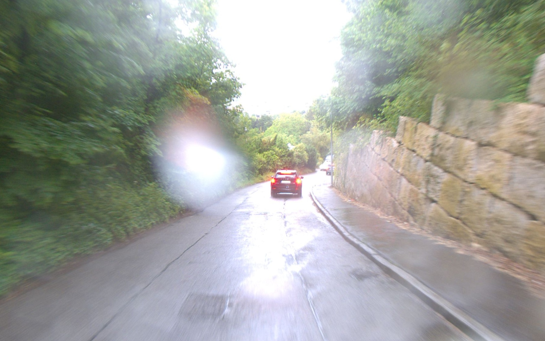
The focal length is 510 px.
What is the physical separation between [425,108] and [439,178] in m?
3.10

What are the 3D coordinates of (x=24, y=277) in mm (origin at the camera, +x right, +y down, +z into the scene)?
(-3128, 1291, 6466)

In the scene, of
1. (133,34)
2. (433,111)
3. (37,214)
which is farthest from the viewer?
(433,111)

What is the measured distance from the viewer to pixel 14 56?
822 cm

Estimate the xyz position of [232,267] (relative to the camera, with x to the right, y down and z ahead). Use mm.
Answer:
(-649, 1481, 8228)

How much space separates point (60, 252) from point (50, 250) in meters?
0.18

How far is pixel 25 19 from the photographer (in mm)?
8017

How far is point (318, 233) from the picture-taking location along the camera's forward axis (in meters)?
12.7

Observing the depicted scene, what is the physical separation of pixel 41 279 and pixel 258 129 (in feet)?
155

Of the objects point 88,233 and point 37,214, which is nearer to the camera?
point 37,214

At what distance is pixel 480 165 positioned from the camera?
8981mm

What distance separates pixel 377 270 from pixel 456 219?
8.31ft

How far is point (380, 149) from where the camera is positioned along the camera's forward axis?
1767cm

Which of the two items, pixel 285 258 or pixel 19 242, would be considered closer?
pixel 19 242

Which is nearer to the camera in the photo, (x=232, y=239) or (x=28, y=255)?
(x=28, y=255)

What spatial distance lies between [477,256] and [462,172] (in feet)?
7.28

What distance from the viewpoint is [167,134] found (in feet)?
58.0

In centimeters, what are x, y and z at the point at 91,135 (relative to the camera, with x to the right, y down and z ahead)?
(-296, -54, 840)

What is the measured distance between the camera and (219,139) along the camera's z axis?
25812 mm

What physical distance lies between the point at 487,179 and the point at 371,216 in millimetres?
6350

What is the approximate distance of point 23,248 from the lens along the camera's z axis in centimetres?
683

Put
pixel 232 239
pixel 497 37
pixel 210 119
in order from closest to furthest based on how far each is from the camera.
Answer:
pixel 497 37, pixel 232 239, pixel 210 119

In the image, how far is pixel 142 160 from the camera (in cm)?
1524
